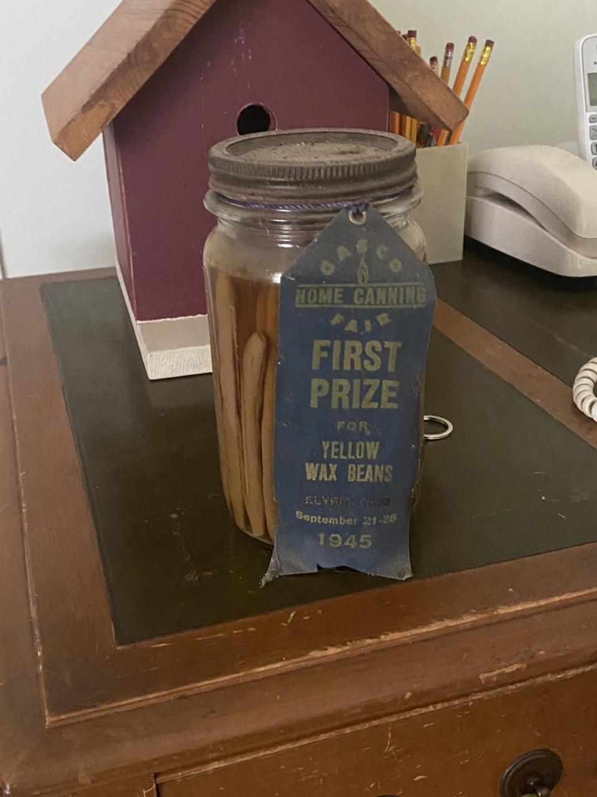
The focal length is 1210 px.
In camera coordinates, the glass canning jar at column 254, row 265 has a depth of 0.48 m.
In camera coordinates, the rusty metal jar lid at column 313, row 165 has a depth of 0.45 m.
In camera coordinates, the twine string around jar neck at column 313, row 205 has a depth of 0.45 m.
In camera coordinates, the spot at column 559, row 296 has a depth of 0.81 m.
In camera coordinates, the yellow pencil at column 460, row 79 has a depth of 0.89 m.
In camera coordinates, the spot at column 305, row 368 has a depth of 0.46 m.
